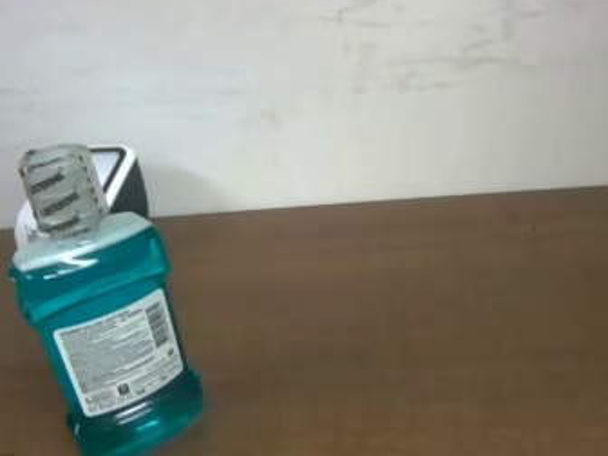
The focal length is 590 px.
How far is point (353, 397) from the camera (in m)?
0.365
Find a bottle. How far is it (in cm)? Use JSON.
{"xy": [91, 272], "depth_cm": 27.9}
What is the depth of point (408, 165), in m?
0.607
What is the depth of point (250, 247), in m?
0.563
